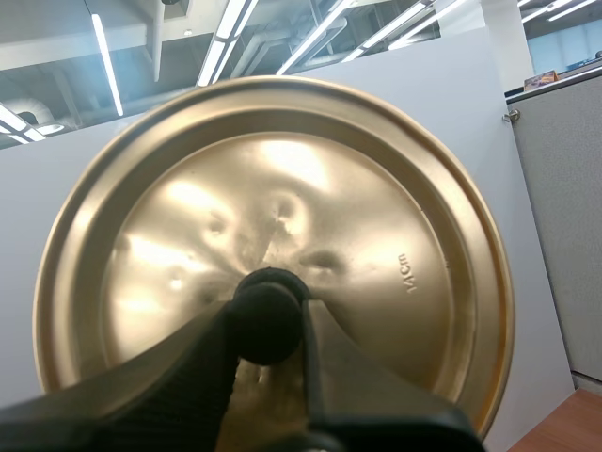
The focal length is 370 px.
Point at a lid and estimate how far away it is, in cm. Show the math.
Location: (302, 176)
Endpoints: (55, 222), (507, 268)
Size in pixels = sqrt((507 - 55)**2 + (268 - 222)**2) = 454 px
Physical size ~ 17.8 cm
Depth = focal length * physical size / size in pixels = 370 * 17.8 / 454 = 14.5 cm
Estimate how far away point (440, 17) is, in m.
4.182
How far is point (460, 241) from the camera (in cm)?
14.3
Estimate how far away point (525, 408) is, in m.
0.738
